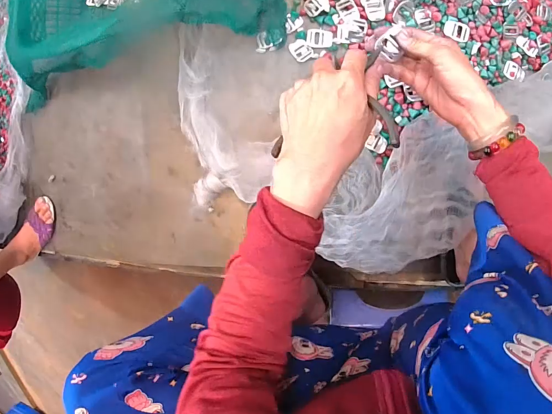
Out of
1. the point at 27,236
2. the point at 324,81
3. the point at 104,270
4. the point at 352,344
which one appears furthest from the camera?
the point at 104,270

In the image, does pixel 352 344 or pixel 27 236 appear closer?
pixel 352 344

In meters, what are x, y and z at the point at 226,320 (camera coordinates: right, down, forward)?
(-0.043, 0.098, 0.280)

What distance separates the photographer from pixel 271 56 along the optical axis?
50.1 centimetres

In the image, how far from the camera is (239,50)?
20.01 inches

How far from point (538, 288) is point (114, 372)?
1.242ft

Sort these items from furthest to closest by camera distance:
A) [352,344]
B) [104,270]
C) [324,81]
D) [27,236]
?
[104,270]
[27,236]
[352,344]
[324,81]

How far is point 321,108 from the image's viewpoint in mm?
256

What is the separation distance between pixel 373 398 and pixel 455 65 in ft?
0.975

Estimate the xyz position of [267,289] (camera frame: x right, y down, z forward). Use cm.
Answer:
(-0.7, 6.7, 27.2)

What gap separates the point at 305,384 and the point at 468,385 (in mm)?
270

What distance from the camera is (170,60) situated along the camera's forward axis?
1.707 ft

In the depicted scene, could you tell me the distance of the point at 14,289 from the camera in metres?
0.704

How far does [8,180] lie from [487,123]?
36.62 inches

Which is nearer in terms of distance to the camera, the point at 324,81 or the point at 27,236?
the point at 324,81

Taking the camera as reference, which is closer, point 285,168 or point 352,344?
point 285,168

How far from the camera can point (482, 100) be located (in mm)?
260

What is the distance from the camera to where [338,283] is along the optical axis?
603mm

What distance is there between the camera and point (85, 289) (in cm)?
94.3

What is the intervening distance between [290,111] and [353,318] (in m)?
0.417

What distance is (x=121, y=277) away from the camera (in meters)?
0.889

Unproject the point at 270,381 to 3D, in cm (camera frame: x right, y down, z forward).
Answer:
(-0.6, 16.8, 29.9)

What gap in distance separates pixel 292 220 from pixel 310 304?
1.072 ft
